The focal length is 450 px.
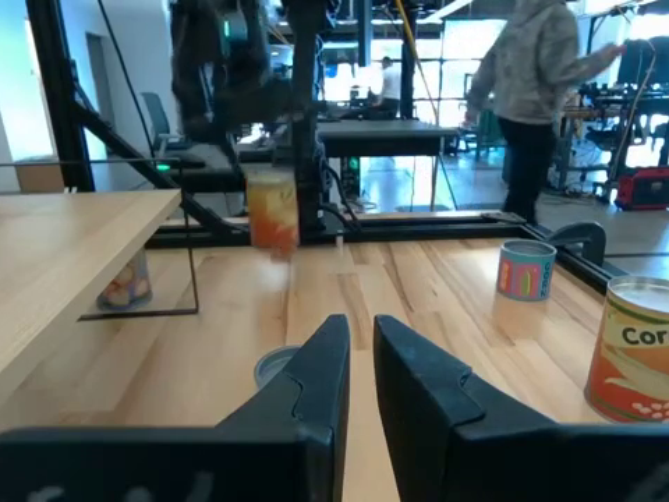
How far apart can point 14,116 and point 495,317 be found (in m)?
5.19

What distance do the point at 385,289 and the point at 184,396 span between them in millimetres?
294

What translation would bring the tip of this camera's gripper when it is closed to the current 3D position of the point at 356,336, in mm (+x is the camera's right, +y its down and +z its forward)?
(14, 72, 367)

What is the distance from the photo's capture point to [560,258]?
66.5 centimetres

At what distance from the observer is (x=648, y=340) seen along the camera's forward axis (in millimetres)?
322

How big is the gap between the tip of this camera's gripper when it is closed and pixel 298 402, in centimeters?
4.7

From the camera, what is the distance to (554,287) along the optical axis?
584 millimetres

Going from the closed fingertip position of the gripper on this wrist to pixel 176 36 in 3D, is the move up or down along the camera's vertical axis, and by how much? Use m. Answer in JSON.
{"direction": "up", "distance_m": 0.240}

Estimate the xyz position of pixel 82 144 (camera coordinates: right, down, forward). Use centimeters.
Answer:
(-40.2, -17.0, 70.7)

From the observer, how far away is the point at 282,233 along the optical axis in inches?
27.62

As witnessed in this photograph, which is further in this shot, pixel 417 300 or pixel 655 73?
pixel 655 73

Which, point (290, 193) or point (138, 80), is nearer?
point (290, 193)

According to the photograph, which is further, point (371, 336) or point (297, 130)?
point (297, 130)

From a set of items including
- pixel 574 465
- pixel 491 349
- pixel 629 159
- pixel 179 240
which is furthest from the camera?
pixel 629 159

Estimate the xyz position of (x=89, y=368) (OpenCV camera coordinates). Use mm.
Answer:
(-232, 112, 420)

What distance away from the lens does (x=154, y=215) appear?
38.0 centimetres

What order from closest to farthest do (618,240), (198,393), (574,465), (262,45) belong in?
(574,465) → (198,393) → (262,45) → (618,240)

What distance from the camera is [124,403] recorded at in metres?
0.38

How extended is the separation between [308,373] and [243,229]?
73.0cm

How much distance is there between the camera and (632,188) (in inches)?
159.26

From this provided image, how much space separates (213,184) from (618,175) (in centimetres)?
439.4

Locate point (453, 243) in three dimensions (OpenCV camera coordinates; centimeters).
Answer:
(19.9, -1.3, 75.8)

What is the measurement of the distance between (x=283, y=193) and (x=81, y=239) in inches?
14.74

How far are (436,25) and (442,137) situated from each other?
149.75 inches

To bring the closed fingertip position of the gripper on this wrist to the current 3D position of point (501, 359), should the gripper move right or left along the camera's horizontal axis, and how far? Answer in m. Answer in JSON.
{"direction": "right", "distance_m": 0.151}

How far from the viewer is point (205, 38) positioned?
45.4 cm

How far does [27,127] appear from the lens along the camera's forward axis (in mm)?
4411
